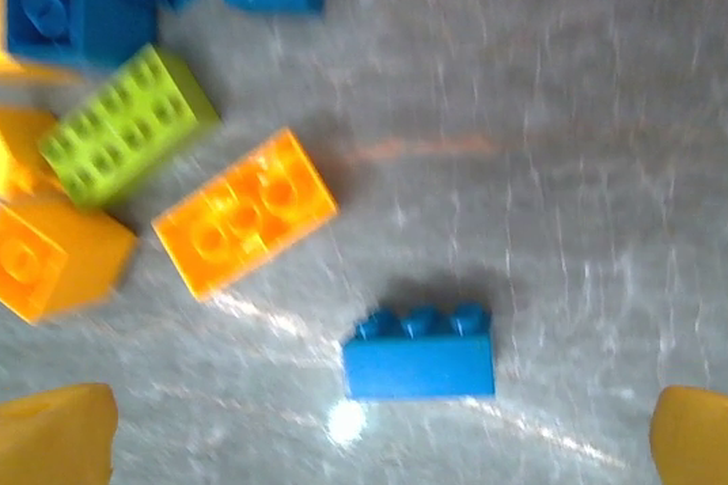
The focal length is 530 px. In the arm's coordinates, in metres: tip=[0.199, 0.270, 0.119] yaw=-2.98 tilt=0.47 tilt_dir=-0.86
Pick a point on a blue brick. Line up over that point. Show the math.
Blue brick: pixel (69, 15)
Where the gripper would land: (457, 297)
Error right in the image ≈ -0.127 m
Error up in the image ≈ 0.097 m
Image right, in the arm's axes = (cos(yaw), sin(yaw)) = (cos(-2.98), sin(-2.98)) = (-0.987, -0.161)
Image up, in the arm's axes = (-sin(yaw), cos(yaw)) = (0.161, -0.987)
Move = error right · image right + error up · image up = -0.127 · (-0.987, -0.161) + 0.097 · (0.161, -0.987) = (0.141, -0.075) m
New position = tip + move = (0.199, 0.270) + (0.141, -0.075) = (0.340, 0.195) m
Length of the move = √(0.141² + (-0.075)²) = 0.160 m
Lined up to begin with (within 0.02 m)? 0.160 ≥ 0.02, so no
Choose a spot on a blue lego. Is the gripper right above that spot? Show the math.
Blue lego: pixel (425, 355)
Where the gripper would land: (457, 297)
Error right in the image ≈ -0.006 m
Error up in the image ≈ -0.013 m
Image right, in the arm's axes = (cos(yaw), sin(yaw)) = (cos(-2.98), sin(-2.98)) = (-0.987, -0.161)
Image up, in the arm's axes = (-sin(yaw), cos(yaw)) = (0.161, -0.987)
Move = error right · image right + error up · image up = -0.006 · (-0.987, -0.161) + (-0.013) · (0.161, -0.987) = (0.004, 0.014) m
New position = tip + move = (0.199, 0.270) + (0.004, 0.014) = (0.203, 0.284) m
Length of the move = √(0.004² + 0.014²) = 0.015 m
Lined up (within 0.02 m)? 0.015 < 0.02, so yes
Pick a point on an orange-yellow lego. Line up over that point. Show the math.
Orange-yellow lego: pixel (268, 201)
Where the gripper would land: (457, 297)
Error right in the image ≈ -0.063 m
Error up in the image ≈ 0.034 m
Image right, in the arm's axes = (cos(yaw), sin(yaw)) = (cos(-2.98), sin(-2.98)) = (-0.987, -0.161)
Image up, in the arm's axes = (-sin(yaw), cos(yaw)) = (0.161, -0.987)
Move = error right · image right + error up · image up = -0.063 · (-0.987, -0.161) + 0.034 · (0.161, -0.987) = (0.068, -0.023) m
New position = tip + move = (0.199, 0.270) + (0.068, -0.023) = (0.267, 0.247) m
Length of the move = √(0.068² + (-0.023)²) = 0.072 m
Lined up to begin with (within 0.02 m)? 0.072 ≥ 0.02, so no
